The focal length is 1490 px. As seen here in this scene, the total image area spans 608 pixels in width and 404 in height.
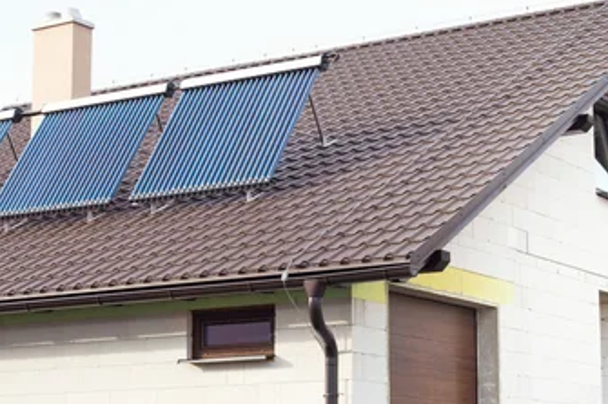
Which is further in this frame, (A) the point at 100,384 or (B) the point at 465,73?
(B) the point at 465,73

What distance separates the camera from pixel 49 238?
15763 millimetres

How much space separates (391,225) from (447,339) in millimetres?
2334

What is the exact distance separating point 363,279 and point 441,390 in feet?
9.11

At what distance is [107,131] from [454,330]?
15.2ft

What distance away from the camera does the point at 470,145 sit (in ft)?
47.7

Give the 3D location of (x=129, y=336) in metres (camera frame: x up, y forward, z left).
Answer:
(-1.26, 13.99, 1.64)

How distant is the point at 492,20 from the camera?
19.7 meters

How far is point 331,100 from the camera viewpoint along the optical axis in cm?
1788

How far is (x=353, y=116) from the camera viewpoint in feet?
55.3

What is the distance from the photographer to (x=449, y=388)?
14625 mm

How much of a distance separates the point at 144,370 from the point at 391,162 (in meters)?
3.20

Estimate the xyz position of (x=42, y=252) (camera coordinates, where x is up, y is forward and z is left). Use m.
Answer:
(-0.52, 15.29, 2.68)

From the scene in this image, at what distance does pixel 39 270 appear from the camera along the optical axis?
14651 millimetres

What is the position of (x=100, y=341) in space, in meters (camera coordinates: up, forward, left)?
(-1.33, 14.16, 1.93)

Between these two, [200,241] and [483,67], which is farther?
[483,67]

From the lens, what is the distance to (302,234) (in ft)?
43.5

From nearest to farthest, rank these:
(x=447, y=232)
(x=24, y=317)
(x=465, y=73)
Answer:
(x=447, y=232), (x=24, y=317), (x=465, y=73)

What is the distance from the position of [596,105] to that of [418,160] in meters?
4.47

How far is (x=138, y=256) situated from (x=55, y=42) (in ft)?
22.0

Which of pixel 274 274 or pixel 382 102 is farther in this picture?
pixel 382 102

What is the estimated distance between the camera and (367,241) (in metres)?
12.5

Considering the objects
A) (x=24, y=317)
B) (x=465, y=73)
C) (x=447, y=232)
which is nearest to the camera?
(x=447, y=232)
